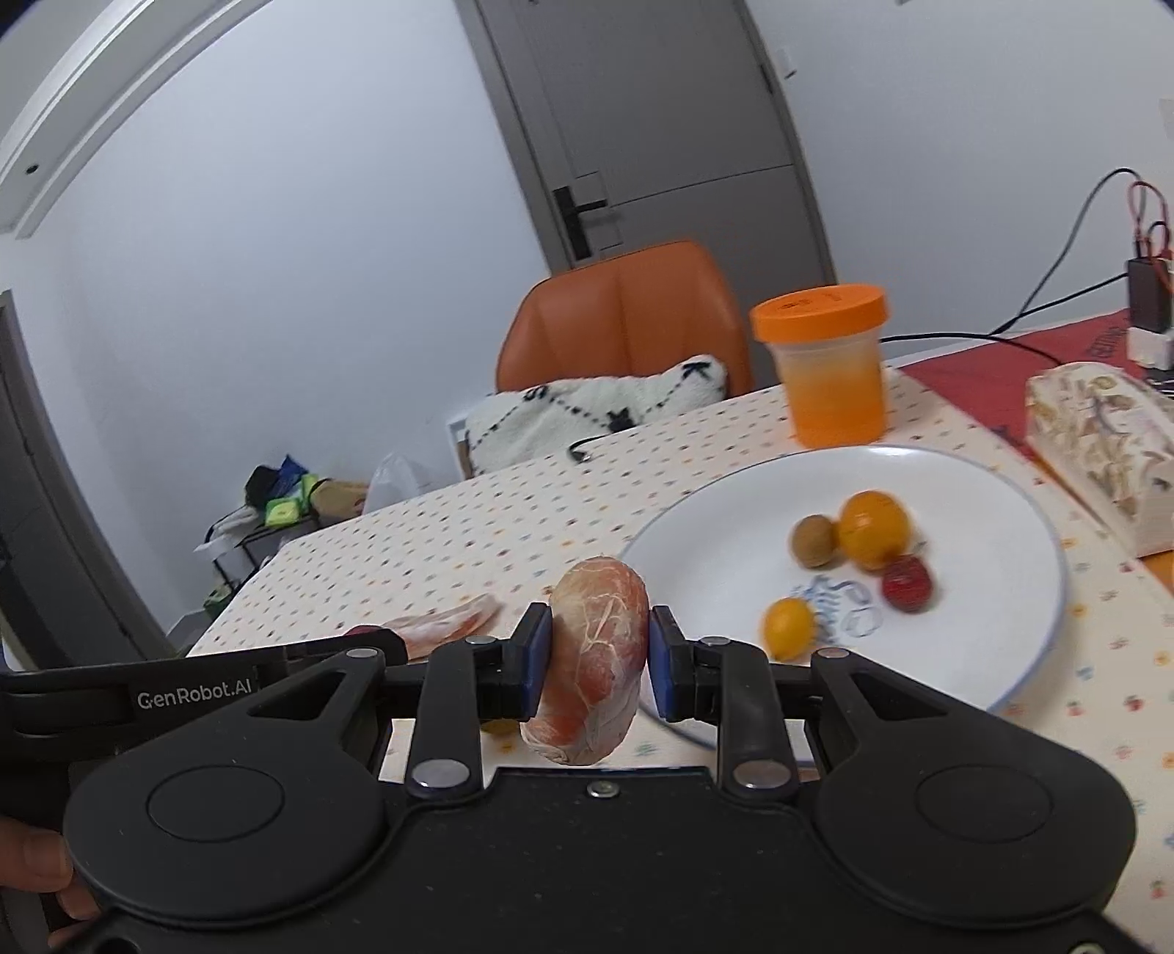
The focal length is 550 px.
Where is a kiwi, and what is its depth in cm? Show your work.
Pixel: (815, 540)
Edge pixels: (811, 515), (815, 569)
Size in pixels = sqrt((815 - 811)^2 + (569 - 515)^2) = 54 px
Real size: about 2.7 cm
Depth = focal length * real size / size in pixels = 550 * 2.7 / 54 = 27.5 cm
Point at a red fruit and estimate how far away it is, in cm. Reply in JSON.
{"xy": [907, 584], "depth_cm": 20.7}
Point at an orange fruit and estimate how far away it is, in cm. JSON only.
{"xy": [874, 529], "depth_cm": 23.0}
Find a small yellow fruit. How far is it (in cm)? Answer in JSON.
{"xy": [789, 627], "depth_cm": 21.0}
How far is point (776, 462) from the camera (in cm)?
30.4
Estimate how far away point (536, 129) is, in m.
1.400
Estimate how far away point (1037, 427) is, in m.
0.267
